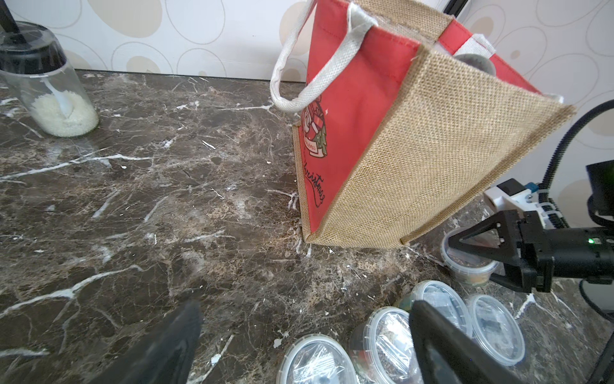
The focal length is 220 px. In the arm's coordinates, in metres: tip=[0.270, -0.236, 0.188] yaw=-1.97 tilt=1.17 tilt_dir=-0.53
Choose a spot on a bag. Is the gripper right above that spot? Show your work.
Bag: pixel (414, 128)
Going straight down, the gripper lands at: (256, 350)
Error right in the image ≈ 0.091 m
Error up in the image ≈ 0.133 m
Image right, in the arm's axes = (cos(yaw), sin(yaw)) = (cos(-1.97), sin(-1.97)) = (-0.389, -0.921)
Image up, in the arm's axes = (-sin(yaw), cos(yaw)) = (0.921, -0.389)
Move = error right × image right + error up × image up = 0.091 × (-0.389, -0.921) + 0.133 × (0.921, -0.389) = (0.087, -0.136) m
Goal = tip + move = (0.270, -0.236) + (0.087, -0.136) = (0.357, -0.372) m
Length of the move = √(0.087² + (-0.136)²) = 0.161 m
Lined up (within 0.02 m)? 0.161 ≥ 0.02, so no
